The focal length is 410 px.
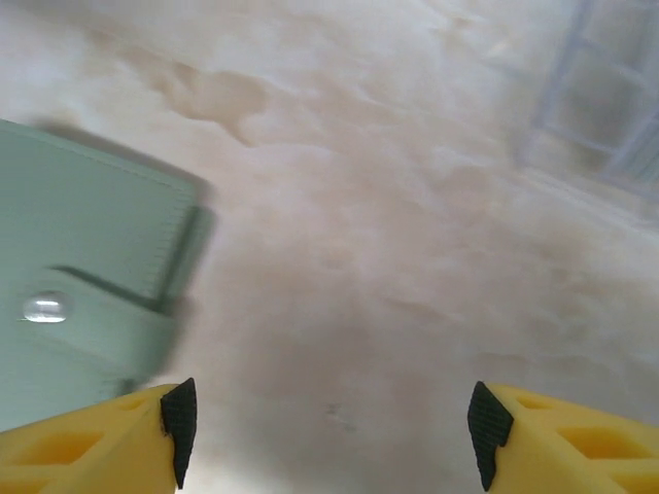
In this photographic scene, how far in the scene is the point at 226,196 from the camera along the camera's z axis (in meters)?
0.15

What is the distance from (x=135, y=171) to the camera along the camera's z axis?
0.15 metres

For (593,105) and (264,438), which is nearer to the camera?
(264,438)

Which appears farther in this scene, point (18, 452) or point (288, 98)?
point (288, 98)

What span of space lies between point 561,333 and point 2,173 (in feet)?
0.71

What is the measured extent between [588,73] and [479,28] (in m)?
0.05

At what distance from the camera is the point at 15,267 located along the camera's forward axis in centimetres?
14.0

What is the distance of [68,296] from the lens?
0.14 m

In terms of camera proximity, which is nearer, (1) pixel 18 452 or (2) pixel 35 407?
(1) pixel 18 452

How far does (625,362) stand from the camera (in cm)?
15.6

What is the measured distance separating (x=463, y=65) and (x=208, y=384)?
0.17m

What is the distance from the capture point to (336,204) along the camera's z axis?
15.6 centimetres

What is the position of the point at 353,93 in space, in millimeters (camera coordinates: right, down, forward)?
(10, -65, 166)

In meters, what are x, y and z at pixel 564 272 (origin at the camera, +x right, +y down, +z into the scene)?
(0.094, 0.008, 0.160)

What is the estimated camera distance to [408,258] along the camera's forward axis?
0.15 m

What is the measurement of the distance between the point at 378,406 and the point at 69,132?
0.15 metres

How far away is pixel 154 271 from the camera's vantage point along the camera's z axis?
0.14 m
